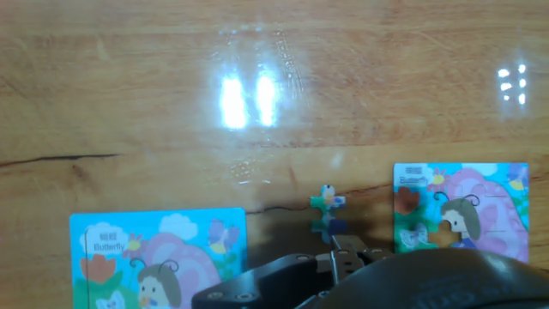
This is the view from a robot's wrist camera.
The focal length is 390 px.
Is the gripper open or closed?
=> The gripper looks closed, with its tips together.
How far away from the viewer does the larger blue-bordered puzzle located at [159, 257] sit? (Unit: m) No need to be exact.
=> 0.33
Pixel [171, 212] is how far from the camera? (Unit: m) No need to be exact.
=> 0.33
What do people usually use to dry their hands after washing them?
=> A towel
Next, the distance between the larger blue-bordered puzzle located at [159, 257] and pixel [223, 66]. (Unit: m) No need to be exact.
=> 0.17
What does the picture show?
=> A gripper over a glossy wooden surface with two colourful butterfly puzzle boards and a loose puzzle piece between them.
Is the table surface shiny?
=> Yes, bright lights are reflected in it.
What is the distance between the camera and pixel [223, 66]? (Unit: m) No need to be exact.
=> 0.34
